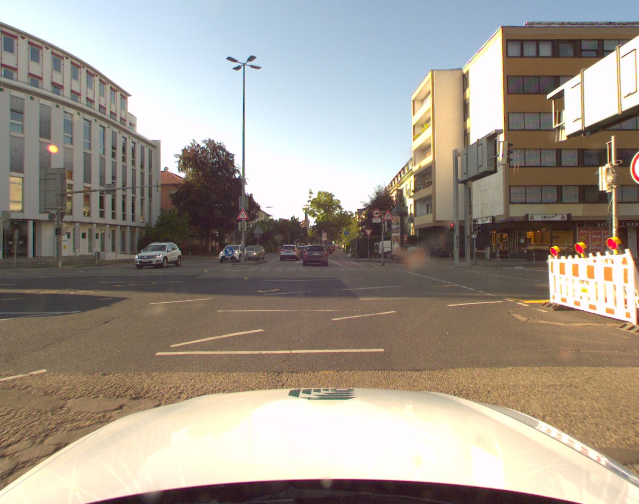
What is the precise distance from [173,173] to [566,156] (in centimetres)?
6164

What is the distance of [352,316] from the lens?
7635 millimetres

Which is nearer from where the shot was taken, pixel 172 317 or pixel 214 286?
pixel 172 317

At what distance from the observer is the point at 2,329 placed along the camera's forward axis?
22.3ft

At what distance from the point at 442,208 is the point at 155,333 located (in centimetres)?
3526

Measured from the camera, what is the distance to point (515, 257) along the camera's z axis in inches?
1274

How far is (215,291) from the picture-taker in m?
11.8

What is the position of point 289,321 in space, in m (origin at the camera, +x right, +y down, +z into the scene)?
(-0.54, 1.22, 7.25)

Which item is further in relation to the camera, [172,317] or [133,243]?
[133,243]

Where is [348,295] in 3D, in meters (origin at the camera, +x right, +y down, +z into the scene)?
(0.78, 1.12, 10.54)

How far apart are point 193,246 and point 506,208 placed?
147 ft

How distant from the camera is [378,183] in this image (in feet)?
189

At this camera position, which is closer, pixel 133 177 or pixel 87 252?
pixel 87 252

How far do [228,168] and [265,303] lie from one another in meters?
54.9

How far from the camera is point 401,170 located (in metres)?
59.8

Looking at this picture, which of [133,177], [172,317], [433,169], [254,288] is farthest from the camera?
[133,177]

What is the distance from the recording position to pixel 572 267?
803 centimetres

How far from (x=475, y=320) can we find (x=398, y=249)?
1176 inches

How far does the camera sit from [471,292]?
1106 cm

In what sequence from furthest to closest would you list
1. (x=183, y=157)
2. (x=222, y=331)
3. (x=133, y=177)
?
(x=183, y=157) > (x=133, y=177) > (x=222, y=331)

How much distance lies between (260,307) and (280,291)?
3.04 metres

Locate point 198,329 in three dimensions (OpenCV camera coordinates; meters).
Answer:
(-2.02, 1.27, 6.76)

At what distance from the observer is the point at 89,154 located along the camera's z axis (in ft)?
141
